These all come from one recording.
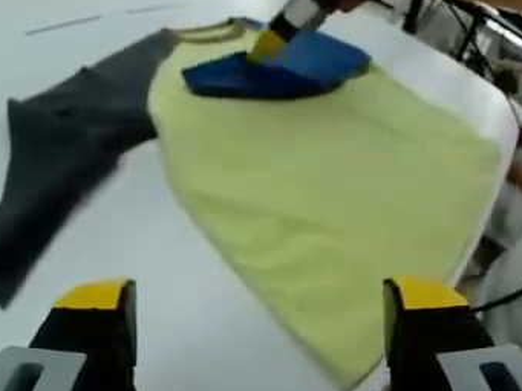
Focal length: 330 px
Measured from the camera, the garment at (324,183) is two hundred fifty-two millimetres away.
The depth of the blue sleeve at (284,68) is three hundred fifty-two millimetres.
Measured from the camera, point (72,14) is four hundred fifteen millimetres away.
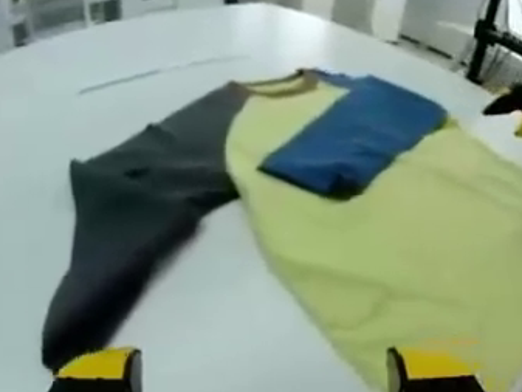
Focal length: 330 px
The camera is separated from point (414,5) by three thousand eight hundred ninety-eight millimetres.
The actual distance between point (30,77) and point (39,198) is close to four hundred forty-one millimetres.
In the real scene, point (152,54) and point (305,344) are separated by five hundred sixty-four millimetres, point to point.
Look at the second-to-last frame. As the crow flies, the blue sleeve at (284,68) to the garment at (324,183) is one hundred seventy-one millimetres.
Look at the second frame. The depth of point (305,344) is one hundred sixty-six millimetres.
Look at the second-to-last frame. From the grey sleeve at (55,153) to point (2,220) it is seventy-one millimetres.
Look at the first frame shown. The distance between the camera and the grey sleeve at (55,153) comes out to two hundred eight millimetres.
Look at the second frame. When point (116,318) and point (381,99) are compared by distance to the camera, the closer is point (116,318).
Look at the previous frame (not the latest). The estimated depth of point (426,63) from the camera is five hundred fourteen millimetres.
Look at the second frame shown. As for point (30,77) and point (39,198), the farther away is point (30,77).
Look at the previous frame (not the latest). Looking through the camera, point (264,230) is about two hundred fourteen millimetres away.
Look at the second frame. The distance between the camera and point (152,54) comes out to five hundred fifty-one millimetres.
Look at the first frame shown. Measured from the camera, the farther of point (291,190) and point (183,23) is point (183,23).
